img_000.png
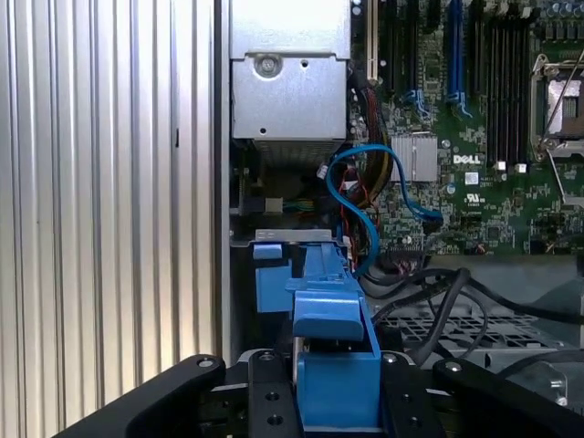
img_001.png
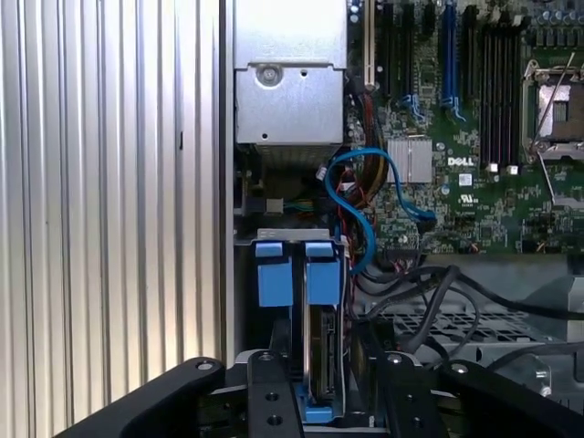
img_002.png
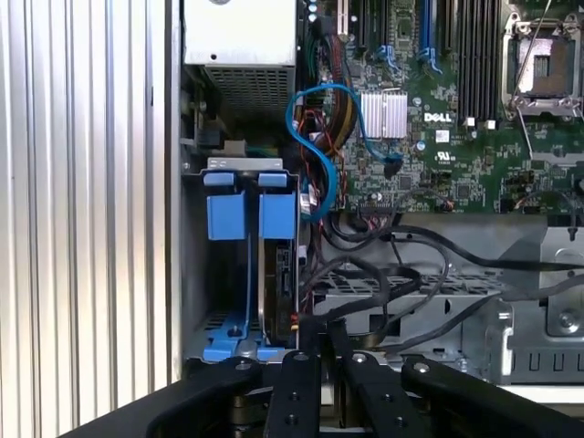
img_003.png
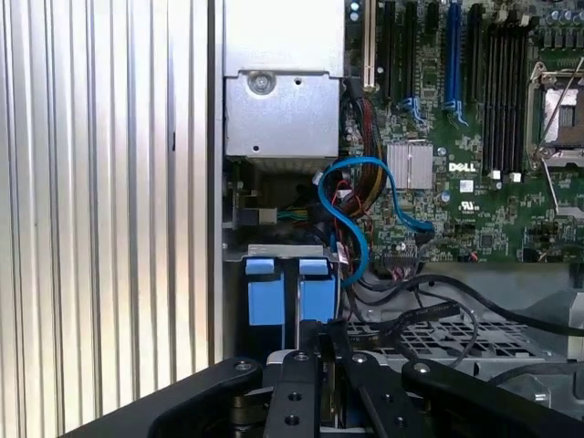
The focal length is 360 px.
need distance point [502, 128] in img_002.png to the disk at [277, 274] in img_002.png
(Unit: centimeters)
Straight line: 28.1 centimetres.

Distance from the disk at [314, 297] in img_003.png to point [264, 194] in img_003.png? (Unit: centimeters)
Looks like 13.4 centimetres.

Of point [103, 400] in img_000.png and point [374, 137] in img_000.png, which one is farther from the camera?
Probably point [103, 400] in img_000.png.

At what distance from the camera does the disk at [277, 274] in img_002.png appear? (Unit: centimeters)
Approximately 22.1 centimetres.

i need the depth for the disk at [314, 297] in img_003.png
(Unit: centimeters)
Around 21.4 centimetres.

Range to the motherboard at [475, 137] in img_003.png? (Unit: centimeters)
Maybe 34.6 centimetres.

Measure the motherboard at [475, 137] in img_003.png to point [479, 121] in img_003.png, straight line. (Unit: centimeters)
Straight line: 1.5 centimetres.

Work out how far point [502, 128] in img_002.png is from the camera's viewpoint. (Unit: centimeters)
Roughly 35.2 centimetres from the viewpoint.

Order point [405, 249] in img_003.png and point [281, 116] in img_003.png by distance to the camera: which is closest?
point [281, 116] in img_003.png

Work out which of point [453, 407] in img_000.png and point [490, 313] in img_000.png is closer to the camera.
Should be point [453, 407] in img_000.png.

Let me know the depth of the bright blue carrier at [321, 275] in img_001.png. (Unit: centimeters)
The depth is 22.3 centimetres.

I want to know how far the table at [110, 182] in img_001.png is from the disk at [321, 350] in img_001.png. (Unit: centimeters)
About 27.2 centimetres apart.

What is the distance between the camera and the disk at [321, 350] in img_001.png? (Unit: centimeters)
Roughly 23.0 centimetres.

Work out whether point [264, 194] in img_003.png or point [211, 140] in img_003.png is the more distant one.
Point [264, 194] in img_003.png is further.

